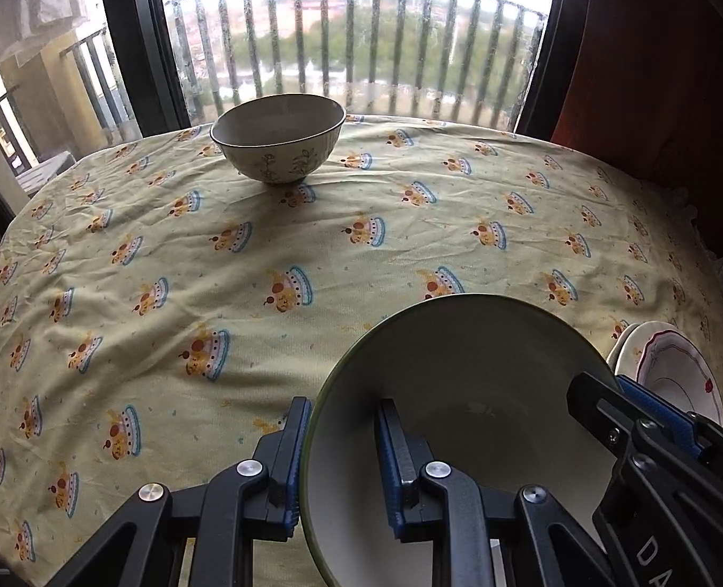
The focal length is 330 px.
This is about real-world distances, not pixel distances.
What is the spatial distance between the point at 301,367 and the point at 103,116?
104.87 inches

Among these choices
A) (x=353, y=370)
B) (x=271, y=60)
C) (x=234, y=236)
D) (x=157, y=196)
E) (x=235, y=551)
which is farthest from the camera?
(x=271, y=60)

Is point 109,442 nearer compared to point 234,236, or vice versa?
point 109,442

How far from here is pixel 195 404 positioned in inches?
7.30

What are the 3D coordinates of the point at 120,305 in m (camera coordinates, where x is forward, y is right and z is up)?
(0.224, -0.205, -0.006)

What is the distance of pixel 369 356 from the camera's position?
4.31 inches

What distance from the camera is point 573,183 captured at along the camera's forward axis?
376 mm

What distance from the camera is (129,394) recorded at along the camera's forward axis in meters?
0.183

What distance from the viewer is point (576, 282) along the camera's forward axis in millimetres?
266

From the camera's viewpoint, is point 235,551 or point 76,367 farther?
point 76,367

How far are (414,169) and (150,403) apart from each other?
33.7 cm

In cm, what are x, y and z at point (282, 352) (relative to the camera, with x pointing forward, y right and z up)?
(20.9, -5.2, -3.9)

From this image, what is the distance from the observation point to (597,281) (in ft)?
0.890

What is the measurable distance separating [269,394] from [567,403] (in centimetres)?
16.7

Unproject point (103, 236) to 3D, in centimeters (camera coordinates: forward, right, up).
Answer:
(27.0, -27.7, 7.0)

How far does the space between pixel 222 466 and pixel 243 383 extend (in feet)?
0.185

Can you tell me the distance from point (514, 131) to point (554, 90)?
0.150 m

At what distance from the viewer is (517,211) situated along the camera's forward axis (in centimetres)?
31.8

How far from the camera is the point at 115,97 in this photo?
58.28 inches

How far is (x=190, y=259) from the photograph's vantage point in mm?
253

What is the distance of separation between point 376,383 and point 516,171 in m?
0.376

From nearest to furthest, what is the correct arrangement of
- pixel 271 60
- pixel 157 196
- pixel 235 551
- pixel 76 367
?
pixel 235 551 → pixel 76 367 → pixel 157 196 → pixel 271 60

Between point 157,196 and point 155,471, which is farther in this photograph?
point 157,196
